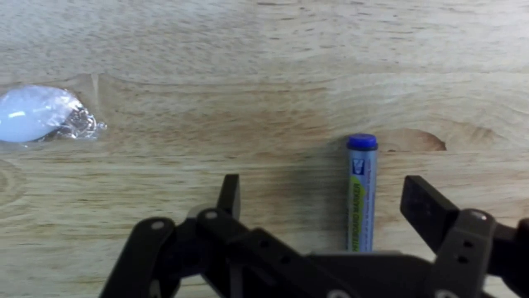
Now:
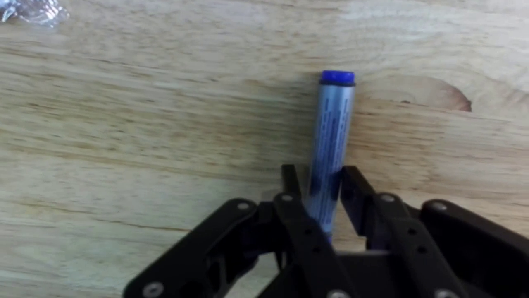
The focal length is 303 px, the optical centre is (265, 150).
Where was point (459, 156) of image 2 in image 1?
[443, 186]
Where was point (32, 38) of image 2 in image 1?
[77, 148]
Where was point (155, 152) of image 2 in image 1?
hidden
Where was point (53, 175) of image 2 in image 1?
[104, 254]
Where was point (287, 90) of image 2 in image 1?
[292, 156]
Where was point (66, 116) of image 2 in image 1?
[111, 205]
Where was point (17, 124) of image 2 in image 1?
[70, 217]
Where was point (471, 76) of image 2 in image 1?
[441, 123]
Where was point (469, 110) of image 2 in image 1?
[444, 149]
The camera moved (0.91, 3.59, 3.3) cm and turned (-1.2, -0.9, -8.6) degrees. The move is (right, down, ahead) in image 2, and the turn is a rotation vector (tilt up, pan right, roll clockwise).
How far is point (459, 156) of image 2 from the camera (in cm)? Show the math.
Match in image 1: (443, 186)
Lens distortion: small
With the camera's turn undone = (443, 186) rotated by (1.2, 0.9, 8.6) degrees = (442, 207)
Disparity in y = 207 − 156 = 51 px
Pixels from centre = 207 − 150 = 57 px
Depth = (focal length × move down − pixels from centre × move ahead) ÷ disparity = (303 × 3.59 − 57 × 3.3) ÷ 51 = (1087.77 − 188.1) ÷ 51 = 899.67 ÷ 51 = 17.6 cm
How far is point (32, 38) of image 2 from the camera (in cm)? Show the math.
Match in image 1: (77, 148)
Lens distortion: small
With the camera's turn undone = (77, 148) rotated by (1.2, 0.9, 8.6) degrees = (86, 114)
Disparity in y = 114 − 38 = 76 px
Pixels from centre = 114 − 150 = -36 px
Depth = (focal length × move down − pixels from centre × move ahead) ÷ disparity = (303 × 3.59 − (-36) × 3.3) ÷ 76 = (1087.77 − (-118.8)) ÷ 76 = 1206.57 ÷ 76 = 15.9 cm
